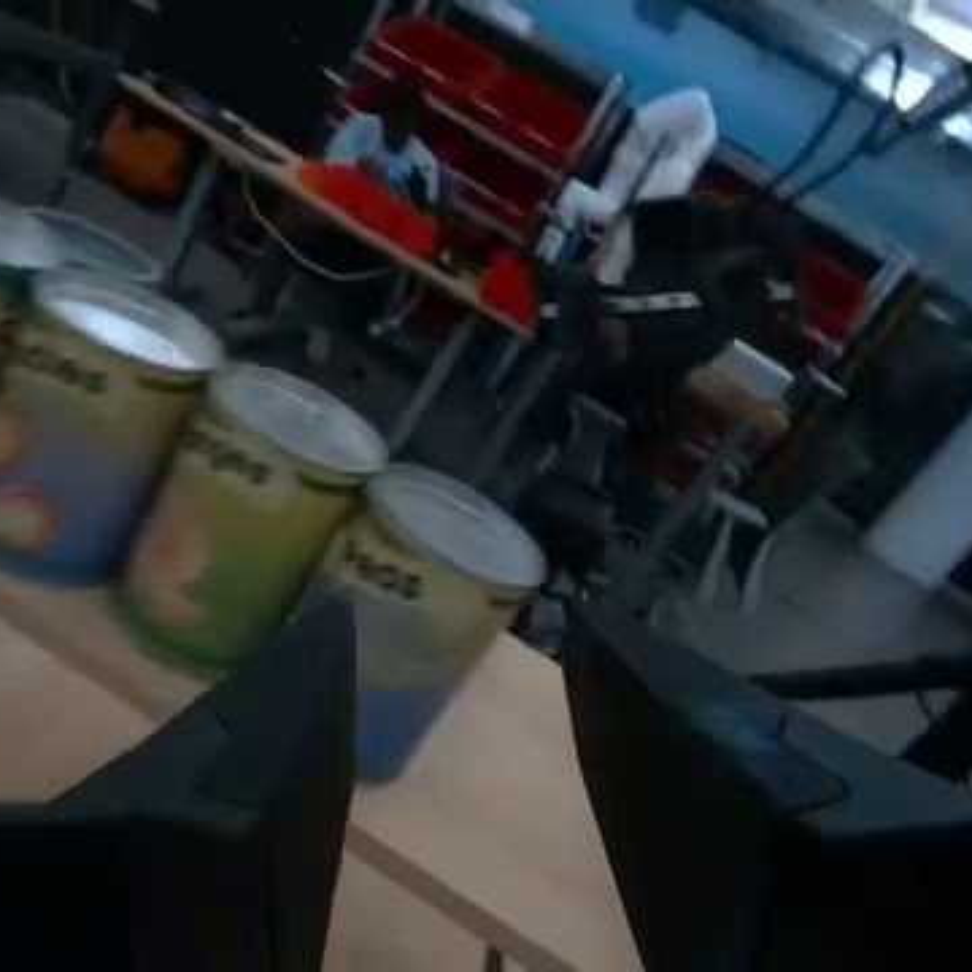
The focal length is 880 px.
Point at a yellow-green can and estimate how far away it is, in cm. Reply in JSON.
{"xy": [276, 460], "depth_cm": 28.1}
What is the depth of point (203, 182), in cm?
366.4
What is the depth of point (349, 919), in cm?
44.8
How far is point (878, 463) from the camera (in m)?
4.114
